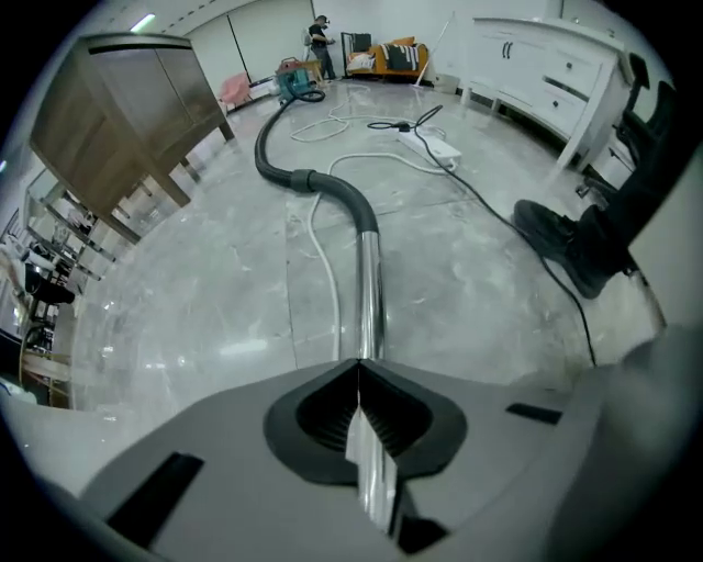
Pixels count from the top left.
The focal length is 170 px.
Looking at this photo, what's the depth of the hose near <260, 152>? No need to be exact. Spell it out. Answer: Forty-four centimetres
Can you estimate how far the hose near <260, 152> is from the surface at <409, 303>? No need to be exact. Spell it out. Answer: Sixty-five centimetres
How far off is the surface at <308, 270> from the surface at <465, 336>? No need to be exact. Spell it out. Answer: Twenty-four centimetres
